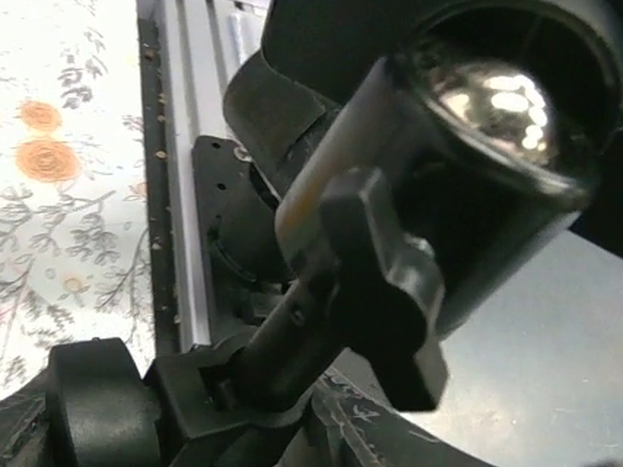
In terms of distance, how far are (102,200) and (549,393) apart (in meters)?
0.319

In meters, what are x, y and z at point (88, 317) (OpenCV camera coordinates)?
(-0.119, 0.045, 0.320)

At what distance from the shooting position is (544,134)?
0.073 m

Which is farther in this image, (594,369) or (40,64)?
(594,369)

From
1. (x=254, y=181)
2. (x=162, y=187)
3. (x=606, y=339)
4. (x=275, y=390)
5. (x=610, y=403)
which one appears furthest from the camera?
(x=606, y=339)

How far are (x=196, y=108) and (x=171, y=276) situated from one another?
16.2cm

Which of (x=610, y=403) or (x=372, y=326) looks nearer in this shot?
(x=372, y=326)

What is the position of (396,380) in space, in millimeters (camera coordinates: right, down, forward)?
(10, 18, 80)

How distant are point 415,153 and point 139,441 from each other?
0.191 ft

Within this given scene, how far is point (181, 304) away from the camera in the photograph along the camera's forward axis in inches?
13.96

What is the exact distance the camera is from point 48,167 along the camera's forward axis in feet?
1.231

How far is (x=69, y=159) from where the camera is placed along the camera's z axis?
387 millimetres

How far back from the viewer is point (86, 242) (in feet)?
1.152

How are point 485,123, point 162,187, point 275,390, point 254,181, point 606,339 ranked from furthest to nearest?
point 606,339, point 162,187, point 254,181, point 275,390, point 485,123

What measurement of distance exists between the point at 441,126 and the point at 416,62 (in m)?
0.010

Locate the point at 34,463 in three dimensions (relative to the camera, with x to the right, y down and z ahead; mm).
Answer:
(-35, 29, 74)

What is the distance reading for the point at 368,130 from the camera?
0.249 feet

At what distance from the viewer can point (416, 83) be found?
7.2cm

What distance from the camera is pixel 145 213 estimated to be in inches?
15.21

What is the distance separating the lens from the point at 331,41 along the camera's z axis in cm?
9.8

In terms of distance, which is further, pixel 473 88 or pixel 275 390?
pixel 275 390
